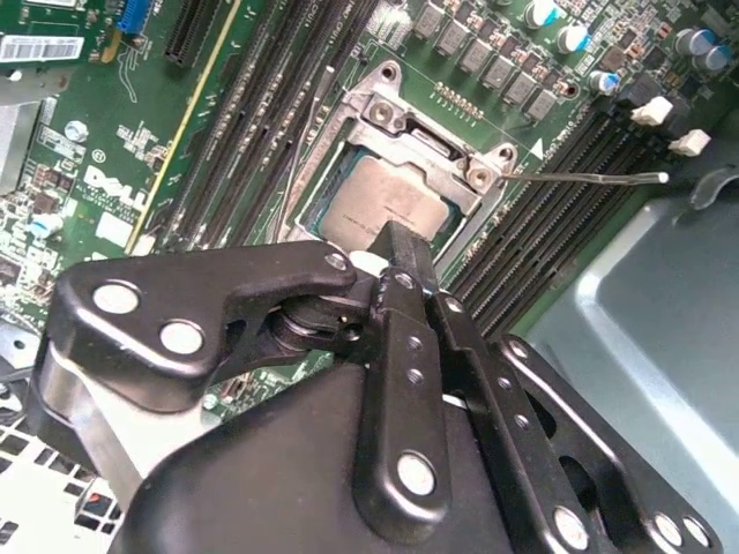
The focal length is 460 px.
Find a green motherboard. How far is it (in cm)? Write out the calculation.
Location: (214, 124)
Edge pixels: (23, 165), (673, 165)
Size in the image = 673 - 23 = 650 px
Physical size ≈ 26.9 cm
Depth = focal length * physical size / size in the image = 460 * 26.9 / 650 = 19.0 cm
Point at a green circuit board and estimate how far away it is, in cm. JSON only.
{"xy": [147, 110], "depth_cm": 17.9}
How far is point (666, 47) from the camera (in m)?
0.169
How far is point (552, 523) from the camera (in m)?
0.064
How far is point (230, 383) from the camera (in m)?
0.220
